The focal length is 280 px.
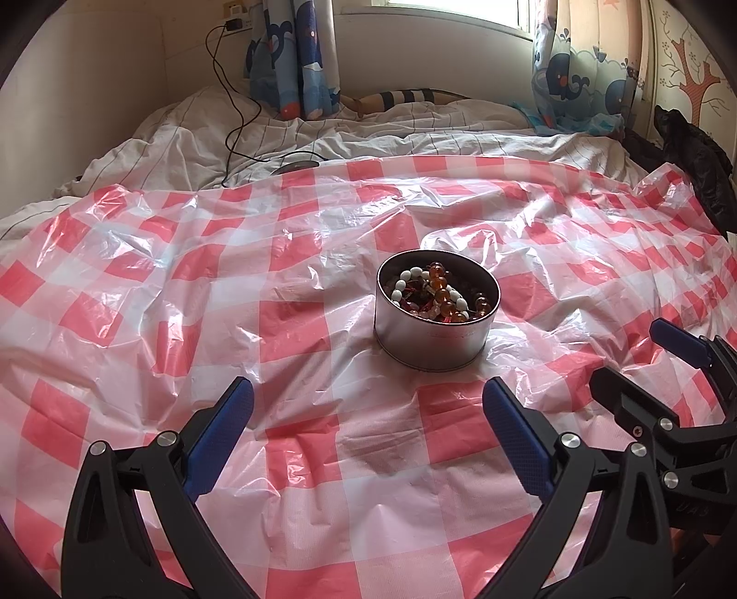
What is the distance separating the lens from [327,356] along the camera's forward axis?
0.210 meters

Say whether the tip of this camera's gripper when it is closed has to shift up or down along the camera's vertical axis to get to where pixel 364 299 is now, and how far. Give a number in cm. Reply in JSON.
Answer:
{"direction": "up", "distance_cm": 3.6}

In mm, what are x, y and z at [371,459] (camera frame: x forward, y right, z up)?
(152, 3, -95)

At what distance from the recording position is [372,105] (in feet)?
2.371

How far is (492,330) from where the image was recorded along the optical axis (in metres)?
0.233

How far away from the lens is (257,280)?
0.255 meters

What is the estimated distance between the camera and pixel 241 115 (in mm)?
546

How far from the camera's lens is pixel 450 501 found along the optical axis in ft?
0.447

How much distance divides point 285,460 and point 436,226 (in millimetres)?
296

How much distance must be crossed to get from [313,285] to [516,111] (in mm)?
977

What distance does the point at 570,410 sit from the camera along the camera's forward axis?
0.518 feet

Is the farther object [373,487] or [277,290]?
[277,290]

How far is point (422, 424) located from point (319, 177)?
0.412m

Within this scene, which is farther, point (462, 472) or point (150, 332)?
point (150, 332)

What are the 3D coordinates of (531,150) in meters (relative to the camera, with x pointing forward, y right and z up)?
(0.525, 0.394, 0.358)

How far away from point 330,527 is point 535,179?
577mm

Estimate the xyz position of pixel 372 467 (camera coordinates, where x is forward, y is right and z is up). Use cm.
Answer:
(14.9, 0.4, -10.0)

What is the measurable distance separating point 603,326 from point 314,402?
0.272 meters

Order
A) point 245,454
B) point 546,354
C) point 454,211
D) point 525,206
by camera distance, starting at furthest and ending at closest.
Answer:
point 525,206
point 454,211
point 546,354
point 245,454

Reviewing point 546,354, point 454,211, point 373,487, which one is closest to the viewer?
point 373,487

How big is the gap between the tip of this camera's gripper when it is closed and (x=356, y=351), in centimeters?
8.5

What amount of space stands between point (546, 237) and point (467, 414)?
0.991 feet

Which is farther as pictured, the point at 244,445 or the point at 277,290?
the point at 277,290

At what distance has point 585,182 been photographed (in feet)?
1.493

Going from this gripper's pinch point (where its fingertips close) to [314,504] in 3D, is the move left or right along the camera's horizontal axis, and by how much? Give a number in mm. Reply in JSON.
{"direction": "left", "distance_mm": 29}

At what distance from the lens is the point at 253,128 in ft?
1.871

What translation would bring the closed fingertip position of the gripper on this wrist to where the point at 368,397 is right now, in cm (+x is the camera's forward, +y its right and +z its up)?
(5.4, 0.2, -3.1)
